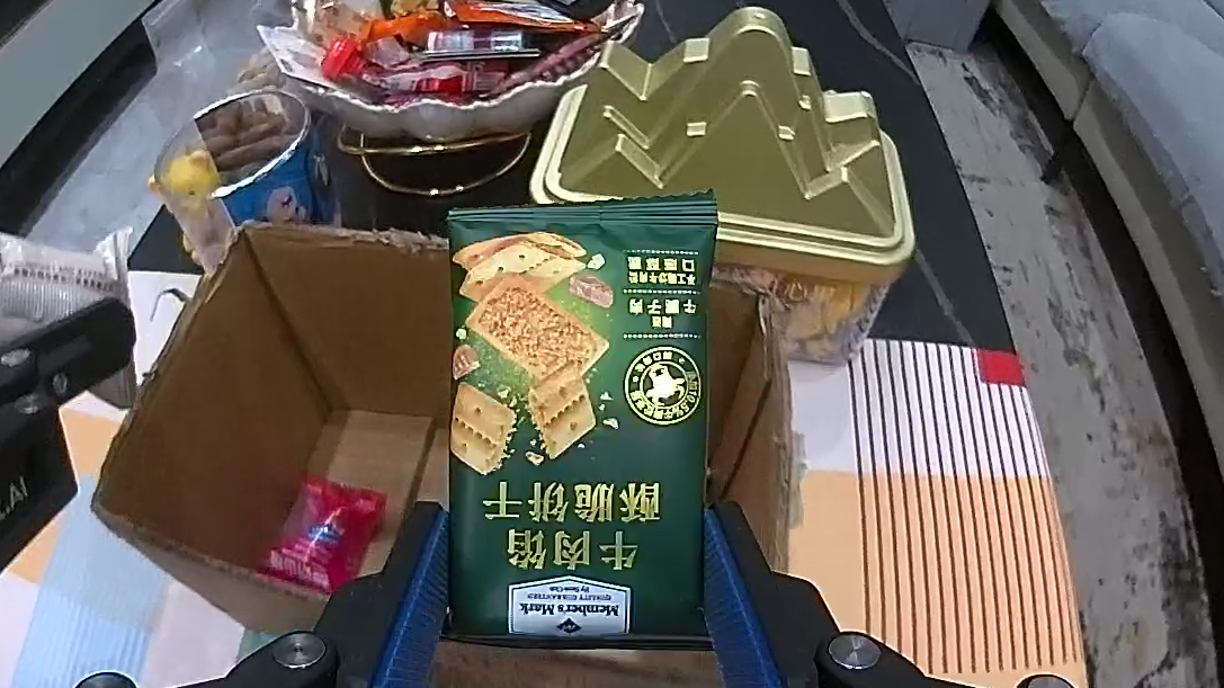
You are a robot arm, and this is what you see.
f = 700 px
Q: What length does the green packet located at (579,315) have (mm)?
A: 80
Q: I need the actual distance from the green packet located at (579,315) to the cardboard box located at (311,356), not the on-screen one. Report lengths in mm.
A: 271
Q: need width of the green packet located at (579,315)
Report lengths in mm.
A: 45
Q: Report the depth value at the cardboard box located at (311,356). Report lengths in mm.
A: 355
